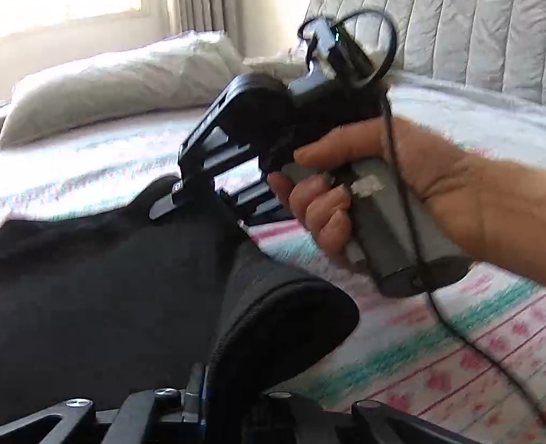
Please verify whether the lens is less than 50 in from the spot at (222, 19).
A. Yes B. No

B.

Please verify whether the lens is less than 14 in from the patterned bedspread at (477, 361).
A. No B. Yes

B.

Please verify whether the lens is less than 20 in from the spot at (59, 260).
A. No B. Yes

B.

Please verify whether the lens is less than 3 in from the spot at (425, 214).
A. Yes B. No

B.

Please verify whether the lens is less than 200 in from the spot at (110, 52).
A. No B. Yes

B.

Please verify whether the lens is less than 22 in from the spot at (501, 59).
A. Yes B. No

B.

